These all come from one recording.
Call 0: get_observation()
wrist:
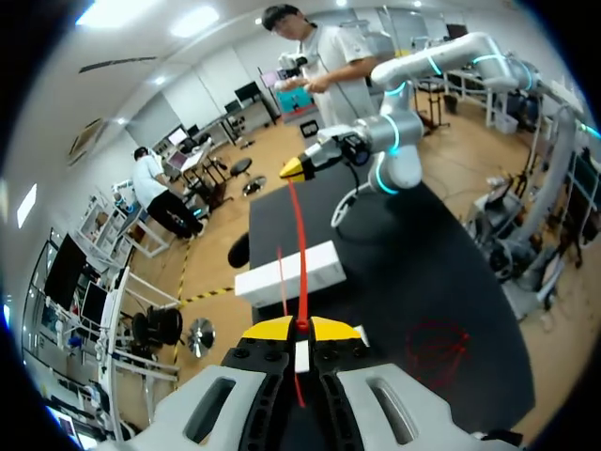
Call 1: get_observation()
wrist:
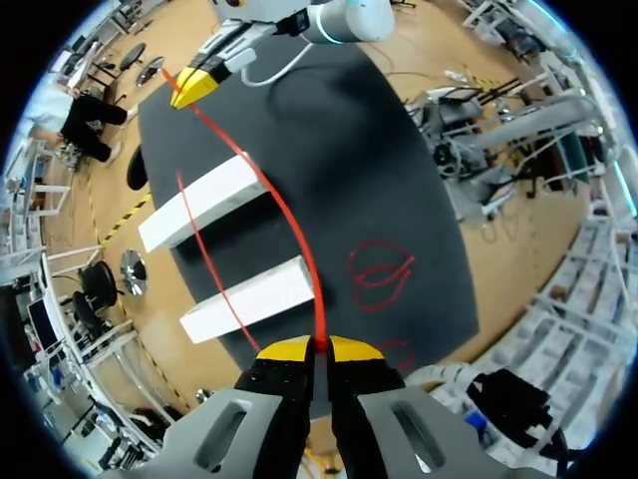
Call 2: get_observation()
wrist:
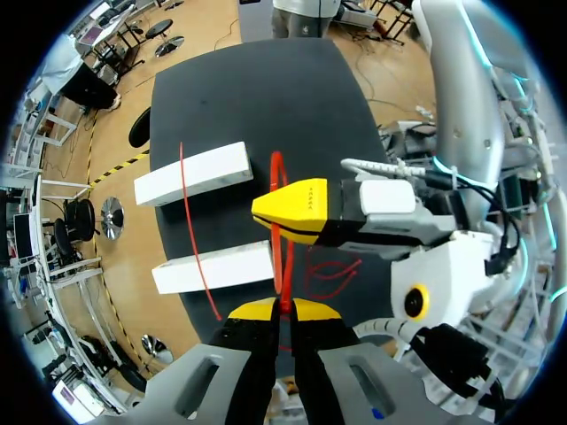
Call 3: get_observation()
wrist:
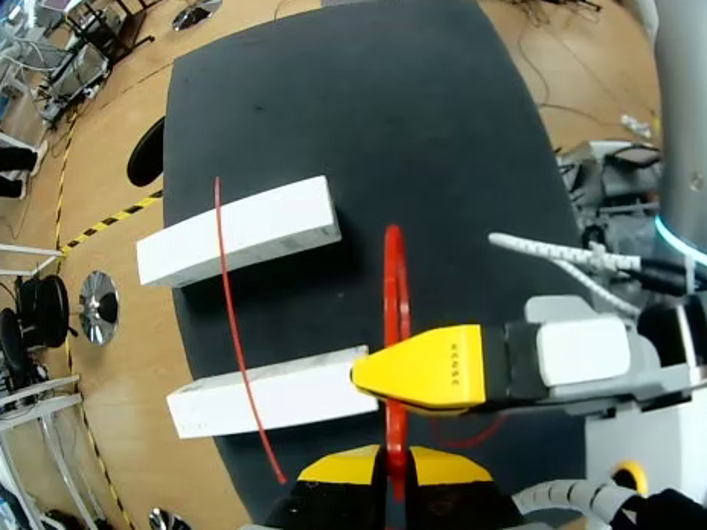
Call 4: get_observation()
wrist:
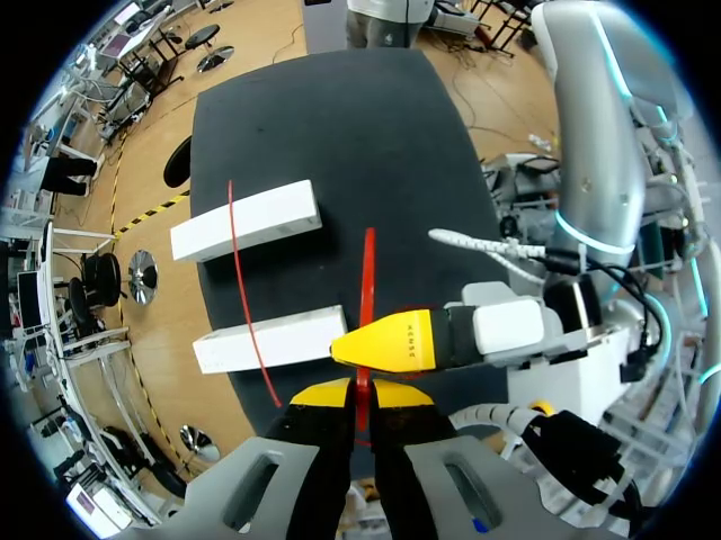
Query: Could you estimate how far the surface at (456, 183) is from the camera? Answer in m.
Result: 0.48 metres
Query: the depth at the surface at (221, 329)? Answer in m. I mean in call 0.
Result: 1.43 metres
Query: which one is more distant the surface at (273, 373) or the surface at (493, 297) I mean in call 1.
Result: the surface at (493, 297)
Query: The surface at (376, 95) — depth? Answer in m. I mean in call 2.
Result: 1.31 metres
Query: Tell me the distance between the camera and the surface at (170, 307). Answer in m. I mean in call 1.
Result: 1.22 metres
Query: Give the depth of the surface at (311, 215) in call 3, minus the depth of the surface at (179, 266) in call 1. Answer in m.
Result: -0.07 metres
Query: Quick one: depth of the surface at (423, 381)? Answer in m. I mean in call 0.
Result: 0.29 metres
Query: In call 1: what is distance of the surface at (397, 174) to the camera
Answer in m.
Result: 0.45 metres
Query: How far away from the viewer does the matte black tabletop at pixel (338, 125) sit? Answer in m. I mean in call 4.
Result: 0.45 metres
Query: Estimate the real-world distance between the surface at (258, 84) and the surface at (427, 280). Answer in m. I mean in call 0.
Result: 5.13 metres
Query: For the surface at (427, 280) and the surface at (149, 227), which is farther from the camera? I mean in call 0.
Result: the surface at (149, 227)
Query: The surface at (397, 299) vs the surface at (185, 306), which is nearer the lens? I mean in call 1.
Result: the surface at (397, 299)
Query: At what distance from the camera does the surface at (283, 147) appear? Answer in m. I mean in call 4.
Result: 0.44 metres
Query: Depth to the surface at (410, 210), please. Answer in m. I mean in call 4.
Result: 0.47 metres
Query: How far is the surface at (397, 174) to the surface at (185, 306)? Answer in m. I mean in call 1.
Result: 1.51 metres
